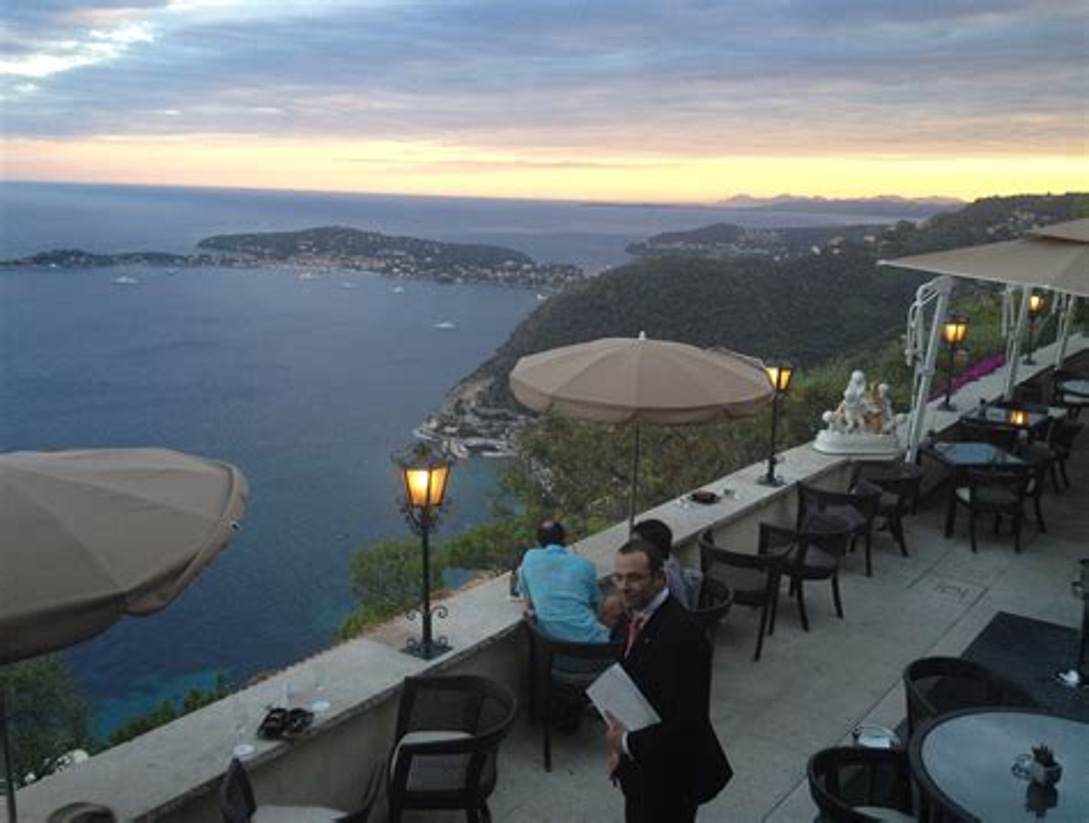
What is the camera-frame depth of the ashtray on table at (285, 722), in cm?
372.4
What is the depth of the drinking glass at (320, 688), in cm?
410.7
